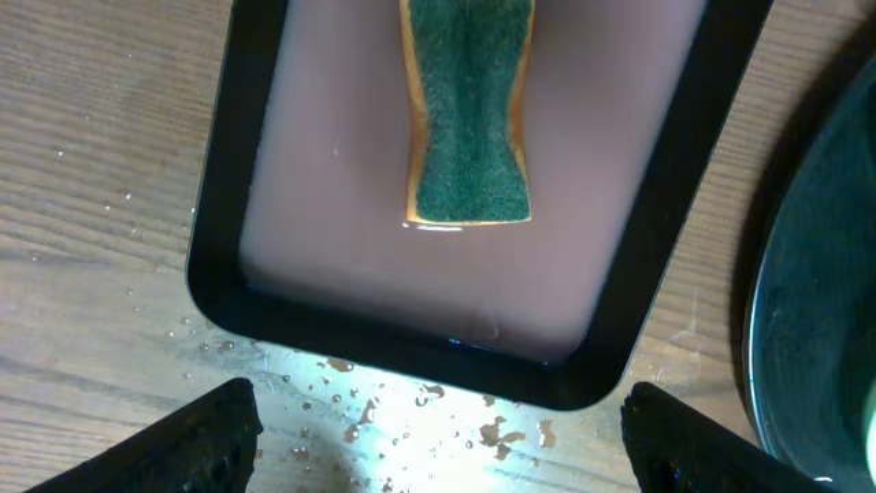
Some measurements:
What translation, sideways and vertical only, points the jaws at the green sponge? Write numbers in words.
right by one centimetre / up by four centimetres

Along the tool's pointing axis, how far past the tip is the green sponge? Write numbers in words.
eleven centimetres

